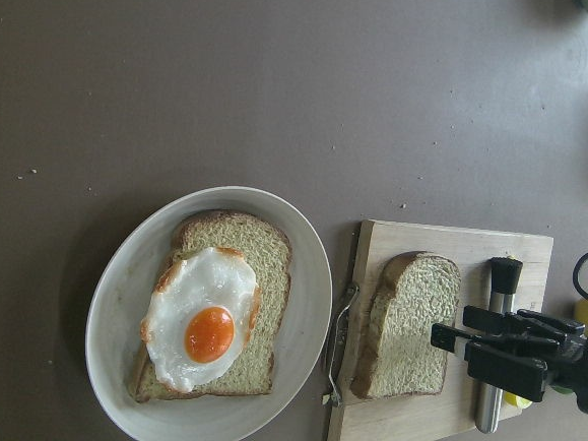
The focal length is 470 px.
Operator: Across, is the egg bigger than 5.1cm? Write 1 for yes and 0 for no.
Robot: 1
